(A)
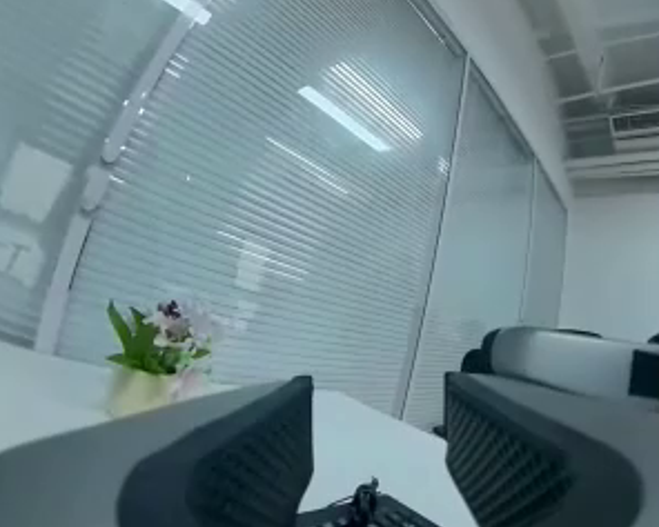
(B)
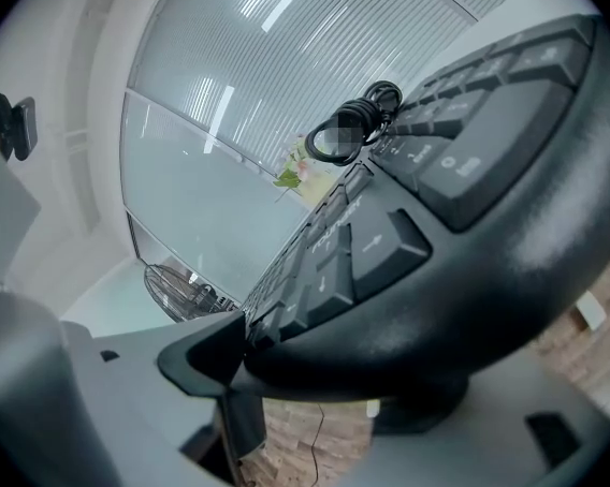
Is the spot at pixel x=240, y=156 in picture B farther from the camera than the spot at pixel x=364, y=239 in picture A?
no
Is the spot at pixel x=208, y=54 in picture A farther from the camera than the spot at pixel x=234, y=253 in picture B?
no
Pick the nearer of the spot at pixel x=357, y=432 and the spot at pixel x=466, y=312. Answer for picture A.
the spot at pixel x=357, y=432
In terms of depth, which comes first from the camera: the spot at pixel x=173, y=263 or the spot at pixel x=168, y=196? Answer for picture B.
the spot at pixel x=168, y=196
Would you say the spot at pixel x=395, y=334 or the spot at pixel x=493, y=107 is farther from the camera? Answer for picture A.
the spot at pixel x=493, y=107
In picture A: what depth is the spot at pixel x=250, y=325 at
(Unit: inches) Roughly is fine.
31 in
